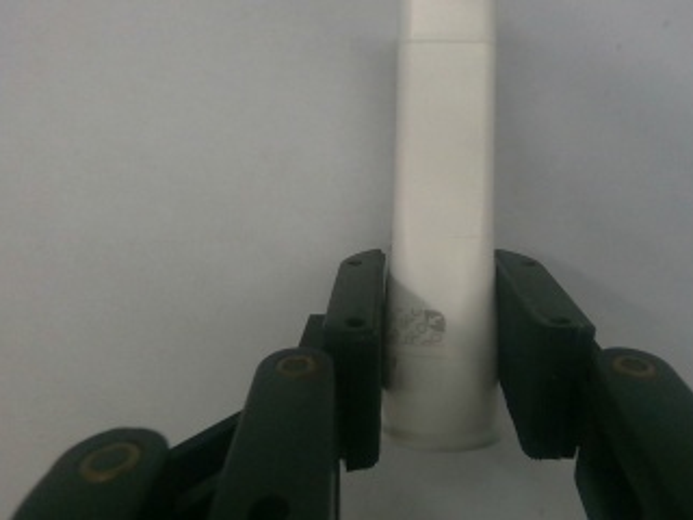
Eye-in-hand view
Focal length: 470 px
As seen in the photo, which lies farther from the camera: the surface at 462,386 or the surface at 22,128? Answer in JSON.
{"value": "surface at 22,128"}

Is the bar at 442,196 more distant from the camera than 13cm? Answer in JSON.
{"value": false}

What is the depth separation between the surface at 451,434 and the surface at 609,29, the farther of the two (cm)? Answer in JSON.
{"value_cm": 2.9}

The surface at 157,100 — depth (cm)? Answer in JSON.
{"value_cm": 11.7}

is the surface at 427,406 more distant from the lens than the surface at 55,434
Answer in JSON.
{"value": false}

Based on this photo, what's the distance between the surface at 462,386 and the bar at 442,196 (cm)? Answer in JSON.
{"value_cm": 3.2}

